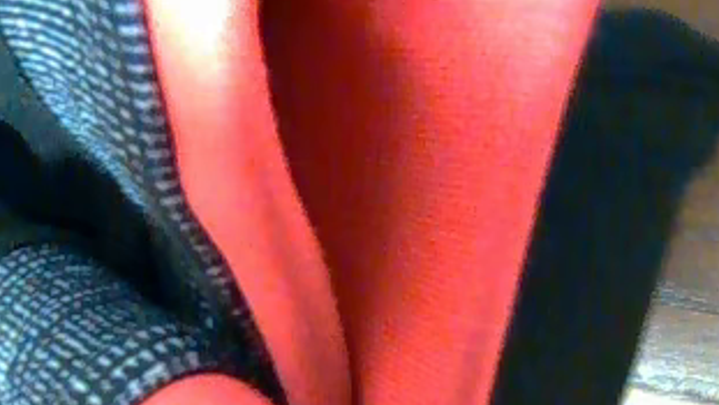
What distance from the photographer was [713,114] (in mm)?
113

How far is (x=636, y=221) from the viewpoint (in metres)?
0.12

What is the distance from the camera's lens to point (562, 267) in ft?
0.40

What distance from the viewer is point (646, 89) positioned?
0.376 ft

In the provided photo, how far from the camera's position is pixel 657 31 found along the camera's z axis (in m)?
0.11

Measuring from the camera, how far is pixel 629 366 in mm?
121
